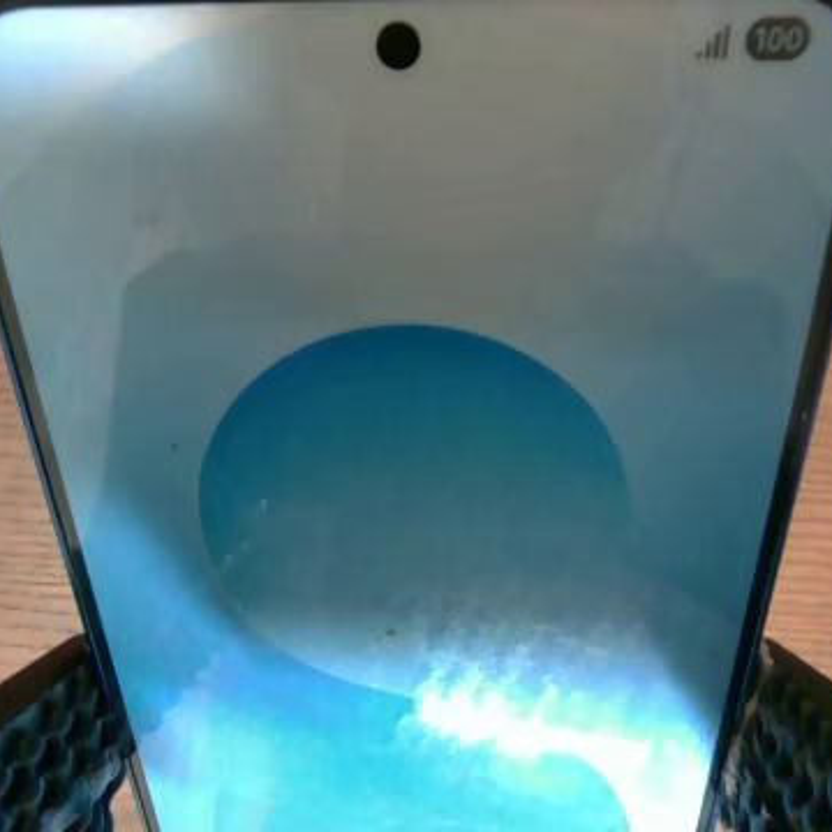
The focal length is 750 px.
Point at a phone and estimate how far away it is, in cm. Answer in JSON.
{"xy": [414, 246], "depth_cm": 6.5}
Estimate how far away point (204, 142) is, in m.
0.061
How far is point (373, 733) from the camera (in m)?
0.088
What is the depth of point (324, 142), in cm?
6.1
